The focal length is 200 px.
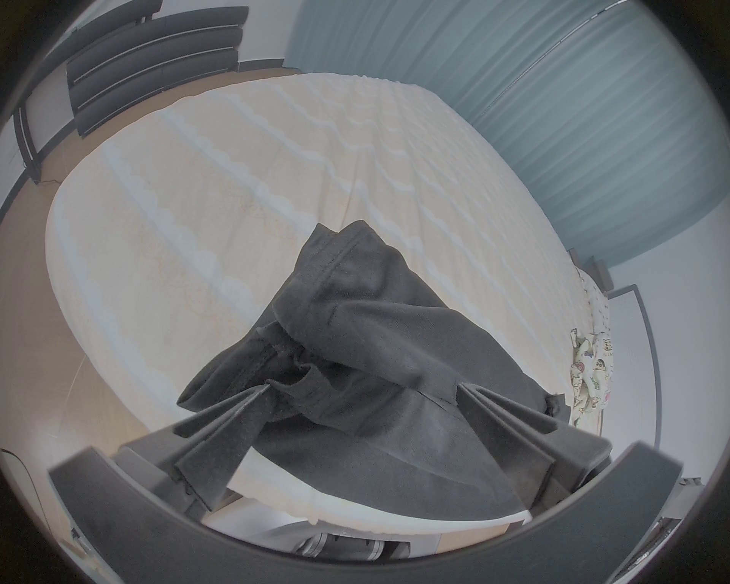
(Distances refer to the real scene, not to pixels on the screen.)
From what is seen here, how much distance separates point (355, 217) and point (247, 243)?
9.8cm

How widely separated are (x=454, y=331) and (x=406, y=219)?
131 mm

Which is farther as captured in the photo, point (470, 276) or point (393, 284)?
point (470, 276)

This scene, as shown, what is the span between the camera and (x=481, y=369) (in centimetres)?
16.4

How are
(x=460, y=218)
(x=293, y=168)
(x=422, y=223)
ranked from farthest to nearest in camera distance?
(x=460, y=218) → (x=422, y=223) → (x=293, y=168)

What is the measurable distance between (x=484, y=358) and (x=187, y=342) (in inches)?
9.47

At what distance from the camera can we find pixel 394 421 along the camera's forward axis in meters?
0.12

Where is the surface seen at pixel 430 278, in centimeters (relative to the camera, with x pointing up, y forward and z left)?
(1.4, 19.9, -6.9)

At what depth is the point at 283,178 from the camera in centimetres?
16.0

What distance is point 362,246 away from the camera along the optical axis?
14.3 centimetres

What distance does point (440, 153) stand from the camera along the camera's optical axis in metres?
0.35

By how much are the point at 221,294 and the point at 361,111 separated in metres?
0.37

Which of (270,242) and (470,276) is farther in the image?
(470,276)

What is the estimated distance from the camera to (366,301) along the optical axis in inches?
5.03

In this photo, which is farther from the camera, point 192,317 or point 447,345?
point 447,345

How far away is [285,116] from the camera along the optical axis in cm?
19.1

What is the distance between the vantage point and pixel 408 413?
125mm

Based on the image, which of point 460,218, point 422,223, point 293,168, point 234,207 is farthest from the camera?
point 460,218

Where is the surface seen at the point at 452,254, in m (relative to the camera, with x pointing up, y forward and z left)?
(0.046, 0.230, -0.109)

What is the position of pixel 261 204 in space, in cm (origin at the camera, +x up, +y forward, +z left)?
(7.2, 14.3, 8.3)

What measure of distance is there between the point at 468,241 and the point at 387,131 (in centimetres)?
23.1

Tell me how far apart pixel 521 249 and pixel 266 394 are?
0.53 m

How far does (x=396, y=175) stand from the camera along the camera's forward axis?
23.8cm
